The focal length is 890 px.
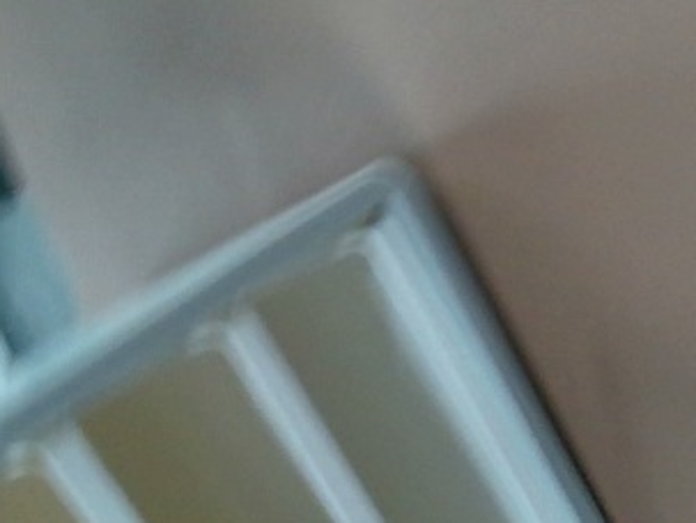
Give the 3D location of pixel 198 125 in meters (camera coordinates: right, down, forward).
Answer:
(-0.073, -0.068, 0.453)

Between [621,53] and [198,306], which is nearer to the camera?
[621,53]

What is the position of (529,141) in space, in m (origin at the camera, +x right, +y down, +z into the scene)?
(0.060, -0.040, 0.291)

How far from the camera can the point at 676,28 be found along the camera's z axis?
0.758ft

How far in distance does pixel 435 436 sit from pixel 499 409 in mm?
28

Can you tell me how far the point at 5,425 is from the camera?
0.249 meters

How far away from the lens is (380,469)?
1.061 ft

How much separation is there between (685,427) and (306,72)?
0.201 meters

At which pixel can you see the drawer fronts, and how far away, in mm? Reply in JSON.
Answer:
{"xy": [260, 391], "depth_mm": 302}

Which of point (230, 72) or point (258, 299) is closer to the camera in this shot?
point (258, 299)

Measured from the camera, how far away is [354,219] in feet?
1.052

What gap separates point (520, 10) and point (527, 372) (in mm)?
146

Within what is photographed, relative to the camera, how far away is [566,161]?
0.928ft

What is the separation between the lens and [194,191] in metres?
0.494

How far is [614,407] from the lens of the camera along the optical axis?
0.320 meters

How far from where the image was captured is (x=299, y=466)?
0.313m

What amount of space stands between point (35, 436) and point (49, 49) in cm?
35.5

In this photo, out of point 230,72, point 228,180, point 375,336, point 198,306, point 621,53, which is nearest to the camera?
point 621,53
